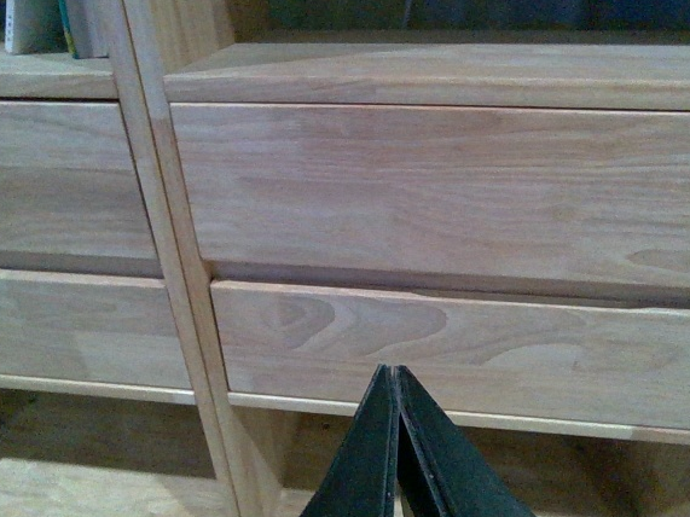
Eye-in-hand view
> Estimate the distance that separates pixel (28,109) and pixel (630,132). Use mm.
The direct distance between pixel (28,109) and pixel (630,132) works out to 420 mm.
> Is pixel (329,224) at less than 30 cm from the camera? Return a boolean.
False
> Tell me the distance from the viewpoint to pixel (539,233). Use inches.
Pixel (539,233) appears at a camera distance of 13.9 in.
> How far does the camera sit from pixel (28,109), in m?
The range from the camera to pixel (28,109) is 0.357 m.
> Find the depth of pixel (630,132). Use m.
Seen from the camera, pixel (630,132) lies at a depth of 0.308 m.
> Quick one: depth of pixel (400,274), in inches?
The z-distance from the camera to pixel (400,274) is 15.6 in.
